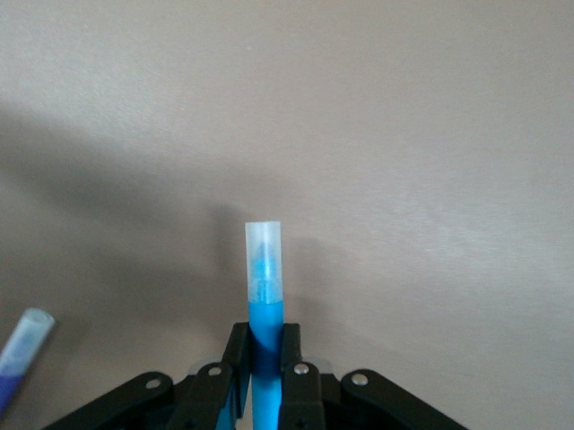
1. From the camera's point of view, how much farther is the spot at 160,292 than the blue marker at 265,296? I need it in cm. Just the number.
5.6
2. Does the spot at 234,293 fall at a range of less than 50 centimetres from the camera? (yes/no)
yes
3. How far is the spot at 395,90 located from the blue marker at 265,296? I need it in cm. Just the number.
13.5
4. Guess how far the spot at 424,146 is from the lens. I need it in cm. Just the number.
19.5
